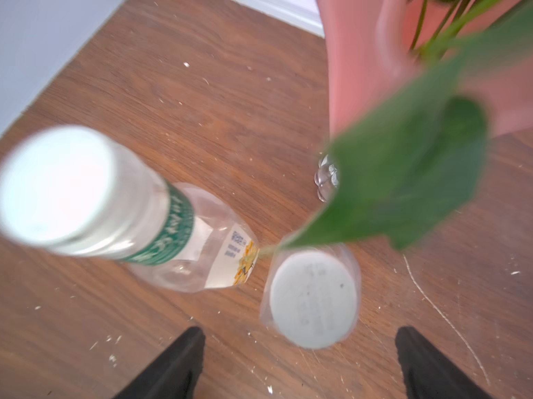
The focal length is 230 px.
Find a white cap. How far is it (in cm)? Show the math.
Location: (315, 298)
Edges: (270, 310), (357, 288)
Span in the image = √((357 − 270)² + (310 − 288)²) = 90 px
Physical span ≈ 4.2 cm
Distance from the camera = focal length × physical span / span in the image = 230 × 4.2 / 90 = 10.7 cm
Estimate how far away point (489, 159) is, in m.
0.33
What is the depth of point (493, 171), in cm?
31.9
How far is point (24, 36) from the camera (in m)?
0.32
